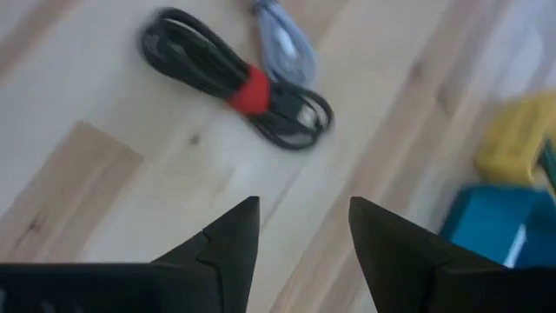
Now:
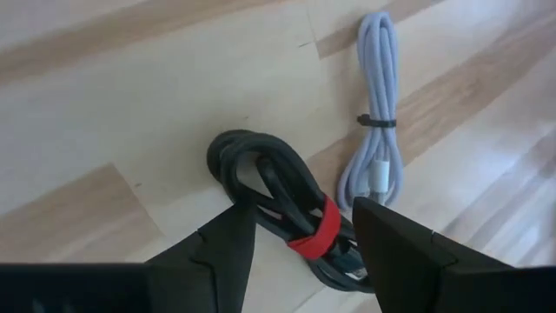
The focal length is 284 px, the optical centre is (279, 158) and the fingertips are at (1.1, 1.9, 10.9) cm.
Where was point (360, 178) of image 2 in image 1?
[274, 54]
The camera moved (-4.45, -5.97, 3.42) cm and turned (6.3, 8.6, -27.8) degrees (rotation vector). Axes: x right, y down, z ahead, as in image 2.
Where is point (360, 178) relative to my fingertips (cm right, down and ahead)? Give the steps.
Same point in image 1: (274, 54)
Lens distortion: small
Without the rotation = (274, 54) rotated by (-6.3, -8.6, 27.8) degrees = (274, 86)
Parallax in y = 86 − 178 = -92 px
Pixels from centre = 86 − 158 = -72 px
Depth = (focal length × move down − pixels from centre × move ahead) ÷ parallax = (284 × (-5.97) − (-72) × 3.42) ÷ (-92) = (-1695.48 − (-246.24)) ÷ (-92) = -1449.24 ÷ (-92) = 15.8 cm
Right of the camera = (x − centre x) × depth ÷ focal length = (360 − 279) × 15.8 ÷ 284 = 4.5 cm
Down from the camera = (y − centre y) × depth ÷ focal length = (178 − 158) × 15.8 ÷ 284 = 1.1 cm
Offset = (right, down, depth) − fingertips = (4.5, 1.1, 15.8) − (1.1, 1.9, 10.9) = (3.4, -0.8, 4.9) cm
Is that point where the fingertips would close? no
